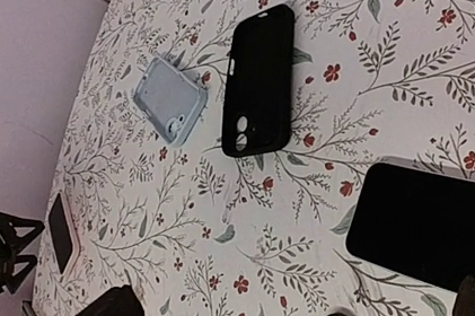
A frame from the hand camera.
With respect to the black phone located at (432, 228), does a rightward slide of the gripper in the camera image move it toward it or away from it? Return JSON.
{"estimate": "toward it"}

Which side should I shove the black phone located at (432, 228) from, left or right, so it slides out of the frame across the more distant side edge? Return JSON.
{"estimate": "right"}

